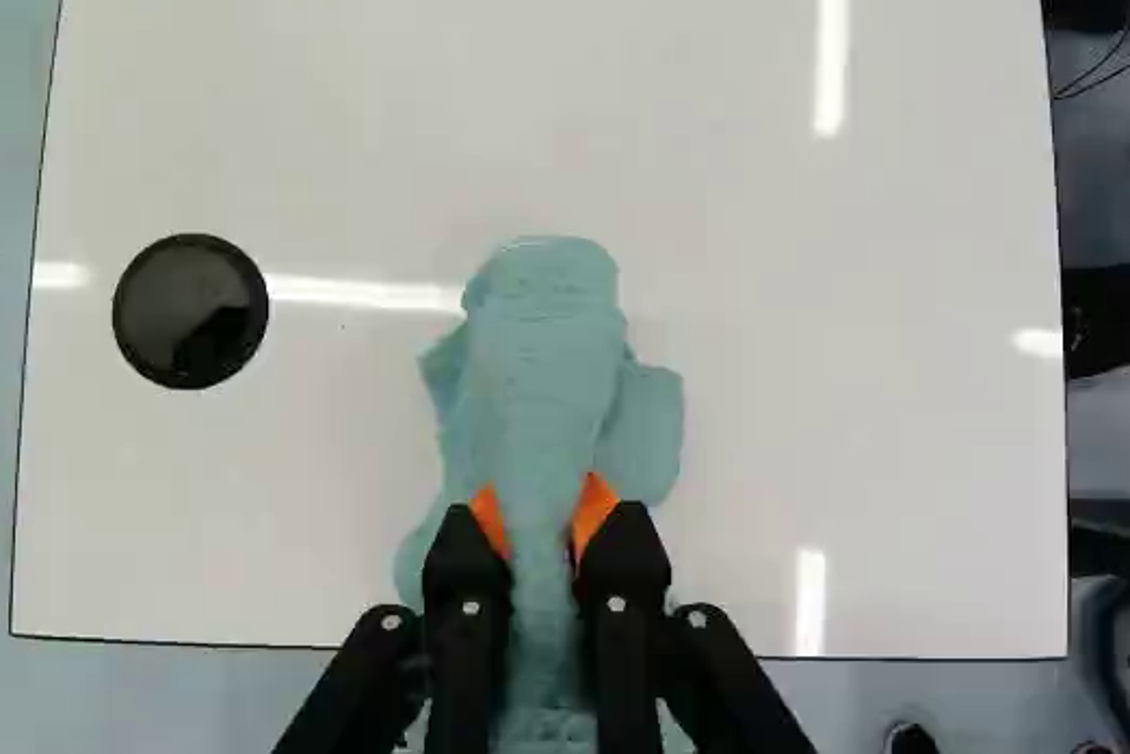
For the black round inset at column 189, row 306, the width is 89 mm.
